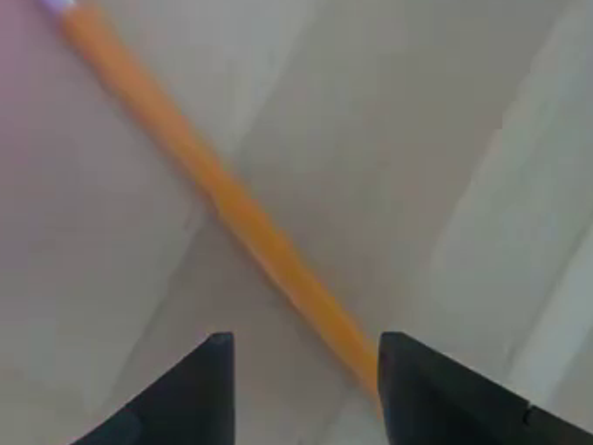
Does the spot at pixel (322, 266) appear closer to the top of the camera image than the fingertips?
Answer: yes
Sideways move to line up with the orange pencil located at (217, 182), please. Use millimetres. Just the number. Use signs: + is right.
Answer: -18
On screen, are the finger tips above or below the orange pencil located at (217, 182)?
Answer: below
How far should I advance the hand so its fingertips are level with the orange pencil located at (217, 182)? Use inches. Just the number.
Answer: 0.9
